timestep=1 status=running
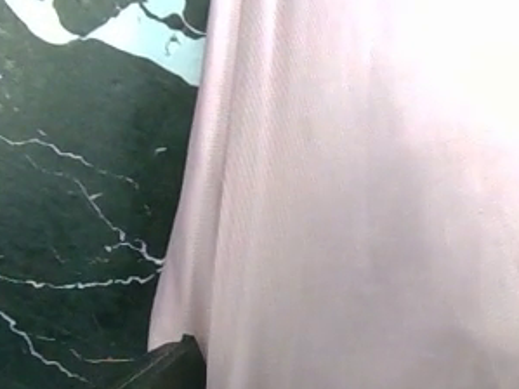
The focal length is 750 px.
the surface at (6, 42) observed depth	0.167 m
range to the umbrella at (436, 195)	0.121 m
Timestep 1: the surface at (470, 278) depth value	0.120 m
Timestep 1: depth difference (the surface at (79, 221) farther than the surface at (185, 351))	0.032 m
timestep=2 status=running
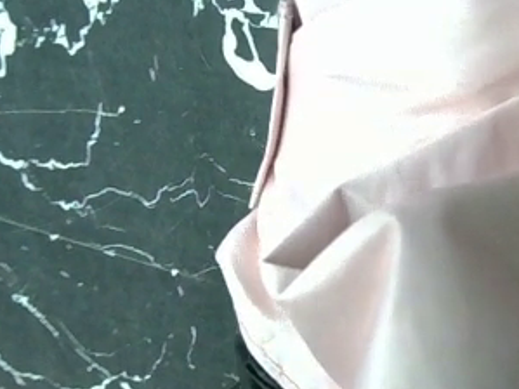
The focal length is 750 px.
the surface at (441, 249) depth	0.079 m
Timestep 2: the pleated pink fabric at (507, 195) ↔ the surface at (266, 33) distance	0.112 m
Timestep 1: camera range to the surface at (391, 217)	0.124 m
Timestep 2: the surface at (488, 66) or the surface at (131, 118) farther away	the surface at (131, 118)
